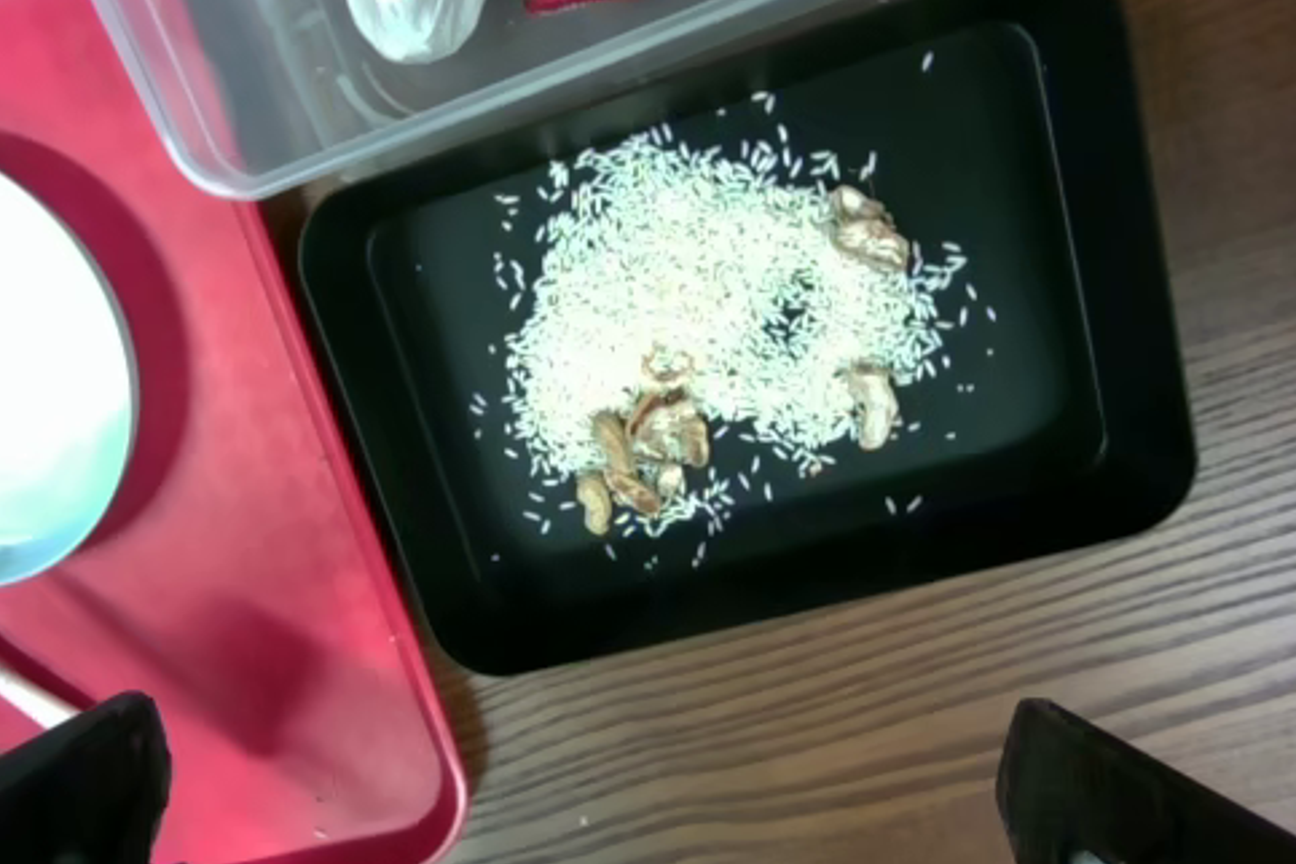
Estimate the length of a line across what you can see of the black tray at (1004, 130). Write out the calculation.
Actual size ≈ 19.7 cm
Edge pixels: (682, 76), (853, 596)
Apparent size = √((853 − 682)² + (596 − 76)²) = 547 px
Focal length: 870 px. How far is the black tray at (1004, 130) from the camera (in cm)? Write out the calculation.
Depth = focal length × actual size / apparent size = 870 × 19.7 / 547 = 31.3 cm
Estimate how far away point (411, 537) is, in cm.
33.2
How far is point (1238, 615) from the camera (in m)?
0.326
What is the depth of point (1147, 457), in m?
0.303
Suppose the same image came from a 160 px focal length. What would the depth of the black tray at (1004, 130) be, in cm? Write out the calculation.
Depth = focal length × actual size / apparent size = 160 × 19.7 / 547 = 5.8 cm
